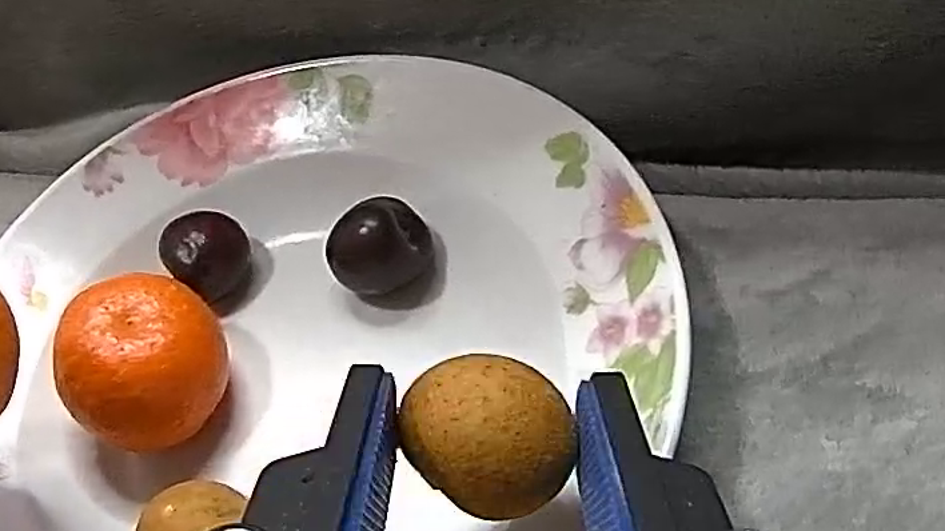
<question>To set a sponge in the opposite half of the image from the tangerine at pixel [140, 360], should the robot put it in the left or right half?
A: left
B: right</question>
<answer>B</answer>
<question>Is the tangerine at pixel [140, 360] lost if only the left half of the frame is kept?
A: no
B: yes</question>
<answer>A</answer>
